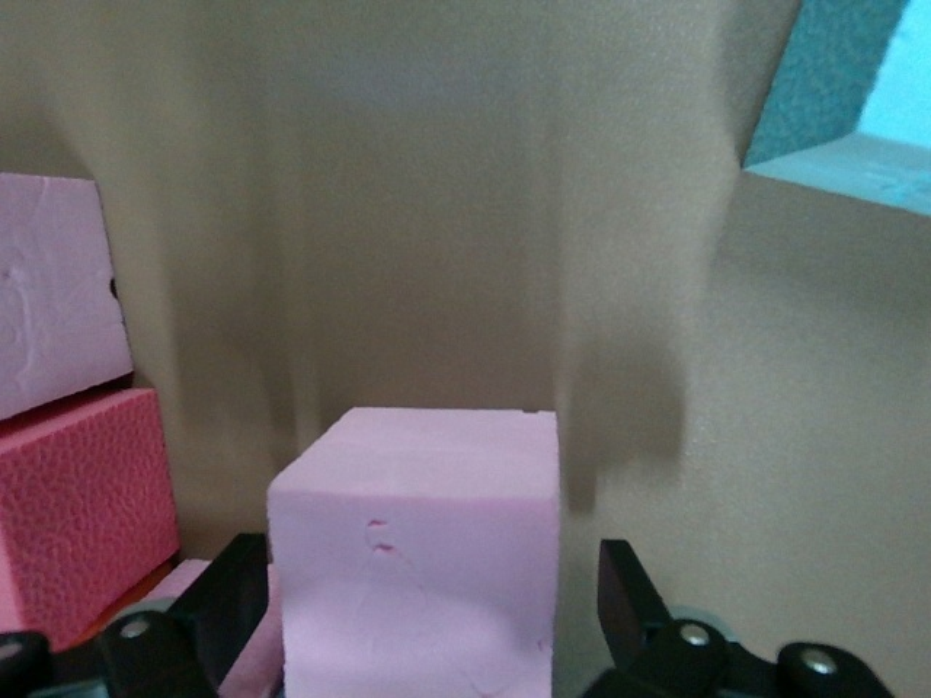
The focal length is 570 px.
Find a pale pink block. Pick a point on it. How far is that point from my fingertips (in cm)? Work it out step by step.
Where the fingertips would meet: at (434, 568), depth ≈ 16.4 cm
Pale pink block: at (424, 553), depth ≈ 11.7 cm
Ahead = object depth - fingertip depth = 11.7 - 16.4 = -4.7 cm
Right of the fingertips ≈ 0.1 cm
Down from the fingertips ≈ -2.1 cm
Straight-line distance = √(ahead² + right² + down²) = √((-4.7)² + 0.1² + (-2.1)²) = 5.1 cm
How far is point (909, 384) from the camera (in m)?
0.152
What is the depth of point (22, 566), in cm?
13.9
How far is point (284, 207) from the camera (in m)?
0.167
